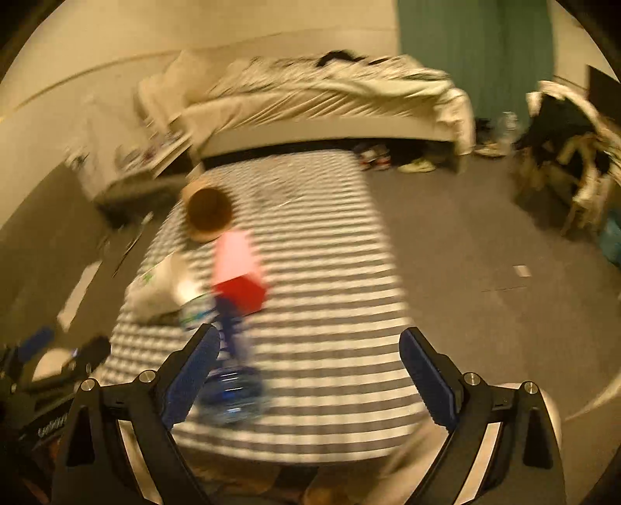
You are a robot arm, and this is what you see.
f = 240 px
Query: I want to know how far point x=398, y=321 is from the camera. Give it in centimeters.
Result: 23.7cm or so.
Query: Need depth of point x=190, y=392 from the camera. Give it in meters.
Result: It's roughly 0.073m from the lens.
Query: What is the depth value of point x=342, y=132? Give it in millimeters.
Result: 1287mm or so.
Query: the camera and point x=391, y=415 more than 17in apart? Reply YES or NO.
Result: NO
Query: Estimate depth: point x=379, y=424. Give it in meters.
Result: Estimated at 0.169m.
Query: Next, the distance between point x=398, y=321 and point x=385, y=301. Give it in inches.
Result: Estimated: 1.1in.
